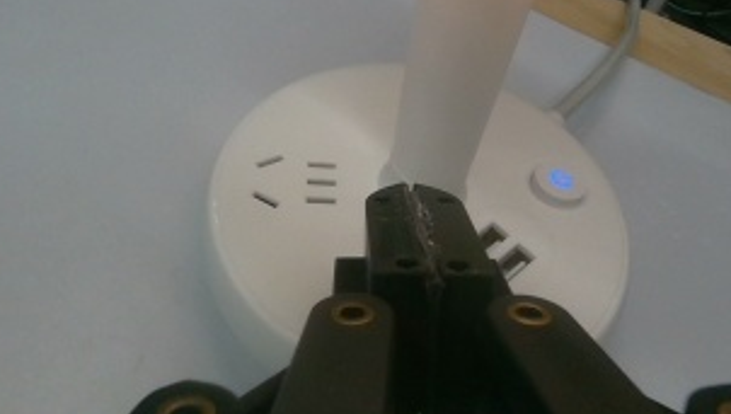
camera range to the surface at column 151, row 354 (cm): 14
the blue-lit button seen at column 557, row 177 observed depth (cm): 15
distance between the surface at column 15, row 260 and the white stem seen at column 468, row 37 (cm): 14
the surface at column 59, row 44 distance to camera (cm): 21
